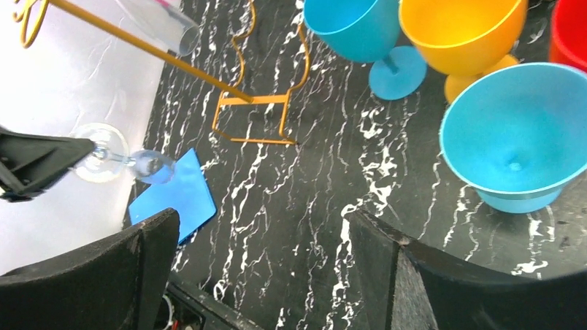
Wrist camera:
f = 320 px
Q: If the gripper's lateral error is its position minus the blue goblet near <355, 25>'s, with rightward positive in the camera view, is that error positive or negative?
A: Negative.
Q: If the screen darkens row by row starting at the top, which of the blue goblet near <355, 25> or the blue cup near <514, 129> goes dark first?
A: The blue goblet.
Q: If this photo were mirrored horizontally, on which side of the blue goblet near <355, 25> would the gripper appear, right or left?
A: Right.
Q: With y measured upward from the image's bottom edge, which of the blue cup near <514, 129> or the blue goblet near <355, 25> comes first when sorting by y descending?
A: The blue goblet.
